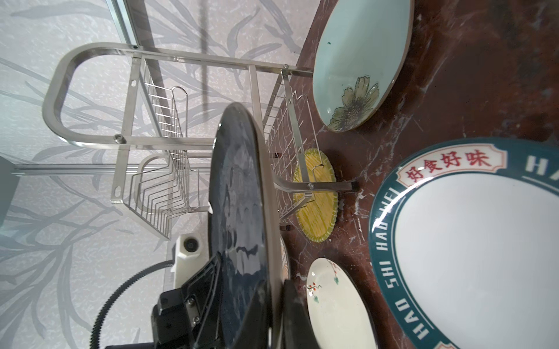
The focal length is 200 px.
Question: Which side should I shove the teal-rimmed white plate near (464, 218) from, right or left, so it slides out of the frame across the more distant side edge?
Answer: right

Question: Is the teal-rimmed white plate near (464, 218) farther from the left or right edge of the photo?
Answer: left

